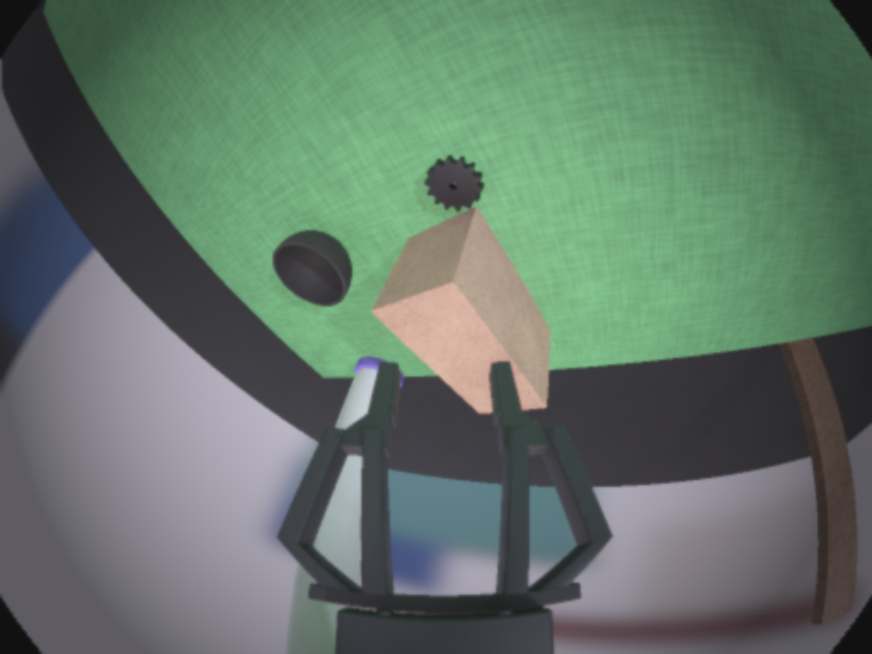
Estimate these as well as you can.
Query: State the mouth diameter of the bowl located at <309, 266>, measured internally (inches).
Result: 3
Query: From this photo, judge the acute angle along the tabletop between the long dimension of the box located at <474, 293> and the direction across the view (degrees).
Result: 54
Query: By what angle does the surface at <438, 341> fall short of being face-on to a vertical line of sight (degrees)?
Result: 0
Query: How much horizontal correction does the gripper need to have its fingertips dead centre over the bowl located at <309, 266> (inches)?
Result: 8
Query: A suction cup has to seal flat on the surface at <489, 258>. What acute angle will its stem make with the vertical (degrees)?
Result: 90
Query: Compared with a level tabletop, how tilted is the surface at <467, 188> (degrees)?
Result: 1
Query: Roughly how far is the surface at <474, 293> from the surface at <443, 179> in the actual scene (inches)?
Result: 4
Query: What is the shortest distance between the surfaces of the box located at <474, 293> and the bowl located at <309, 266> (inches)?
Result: 2
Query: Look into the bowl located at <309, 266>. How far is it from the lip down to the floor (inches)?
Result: 2
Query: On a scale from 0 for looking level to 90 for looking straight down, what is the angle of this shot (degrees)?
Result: 37
